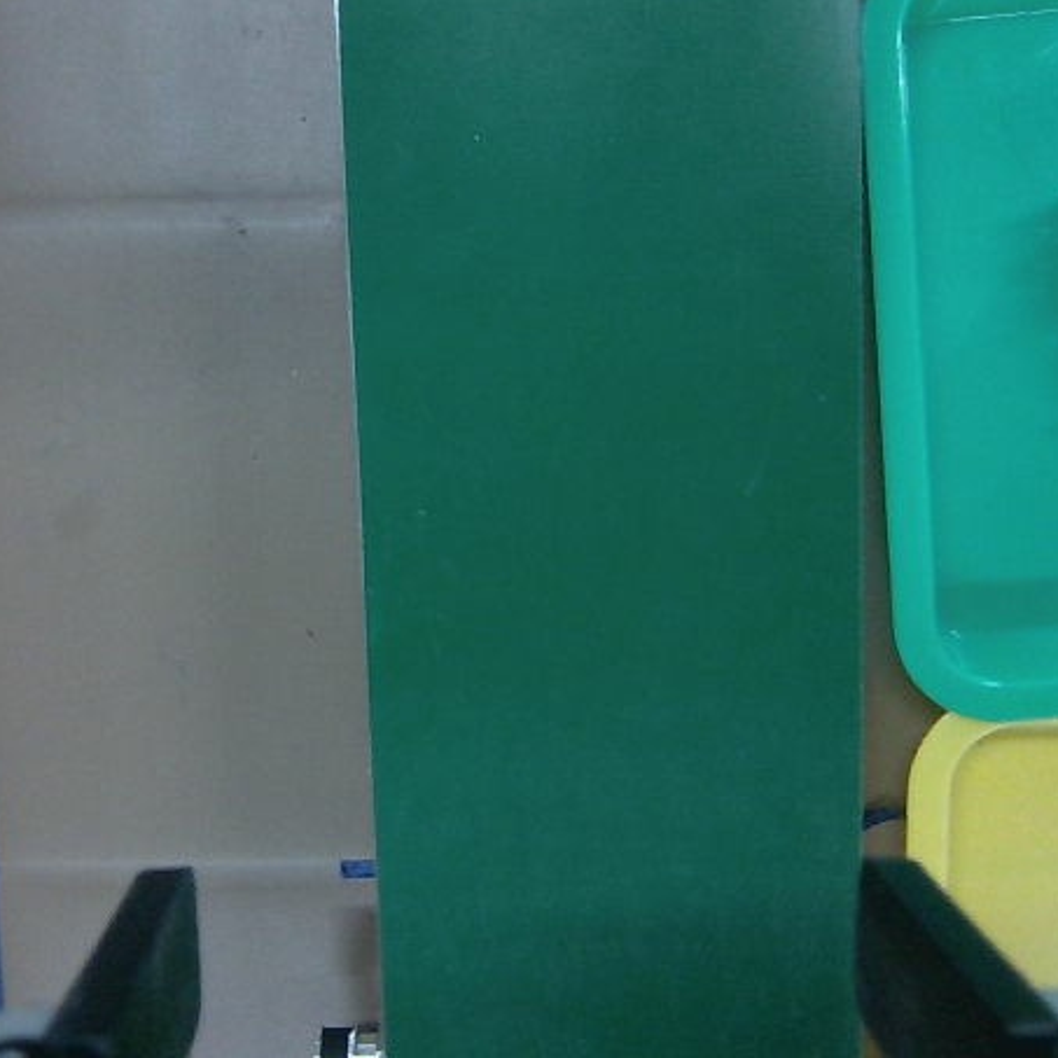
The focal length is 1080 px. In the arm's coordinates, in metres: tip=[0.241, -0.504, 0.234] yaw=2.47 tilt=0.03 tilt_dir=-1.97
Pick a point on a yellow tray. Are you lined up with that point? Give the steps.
Yellow tray: at (1047, 823)
Going straight down, the gripper lands at: (489, 660)
Offset right in the picture ≈ 0.207 m
Offset up in the picture ≈ -0.078 m
Picture right, in the arm's axes = (cos(yaw), sin(yaw)) = (cos(2.47), sin(2.47)) = (-0.783, 0.622)
Picture up, in the arm's axes = (-sin(yaw), cos(yaw)) = (-0.622, -0.783)
Move = offset right * picture right + offset up * picture up = 0.207 * (-0.783, 0.622) + (-0.078) * (-0.622, -0.783) = (-0.114, 0.190) m
Target = tip + move = (0.241, -0.504) + (-0.114, 0.190) = (0.127, -0.314) m
Length of the move = sqrt((-0.114)^2 + 0.190^2) = 0.222 m
Lined up (within 0.02 m)? 0.222 >= 0.02, so no
